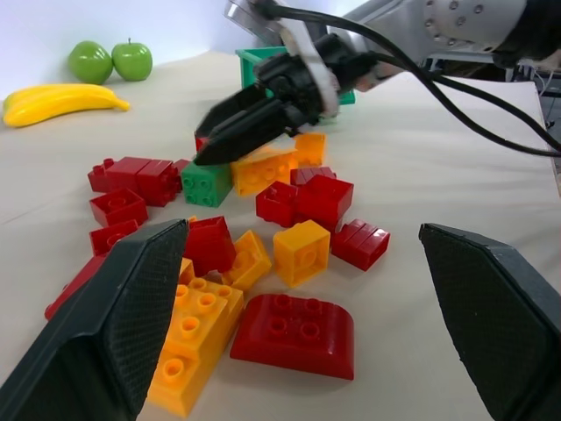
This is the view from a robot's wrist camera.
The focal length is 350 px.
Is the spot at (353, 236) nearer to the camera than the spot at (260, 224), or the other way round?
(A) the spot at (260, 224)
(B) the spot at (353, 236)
(B)
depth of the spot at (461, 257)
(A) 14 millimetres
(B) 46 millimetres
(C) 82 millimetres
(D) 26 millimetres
(C)
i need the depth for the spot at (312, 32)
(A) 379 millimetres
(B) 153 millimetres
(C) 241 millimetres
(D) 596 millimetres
(C)
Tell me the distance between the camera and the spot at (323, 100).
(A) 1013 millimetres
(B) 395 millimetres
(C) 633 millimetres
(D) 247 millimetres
(D)
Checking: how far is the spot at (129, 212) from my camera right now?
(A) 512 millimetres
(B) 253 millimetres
(B)
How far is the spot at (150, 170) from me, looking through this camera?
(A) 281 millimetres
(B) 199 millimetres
(A)
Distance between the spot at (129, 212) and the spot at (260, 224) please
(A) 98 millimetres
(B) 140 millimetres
(A)
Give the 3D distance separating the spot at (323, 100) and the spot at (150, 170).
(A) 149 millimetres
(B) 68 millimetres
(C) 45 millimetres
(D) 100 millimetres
(A)
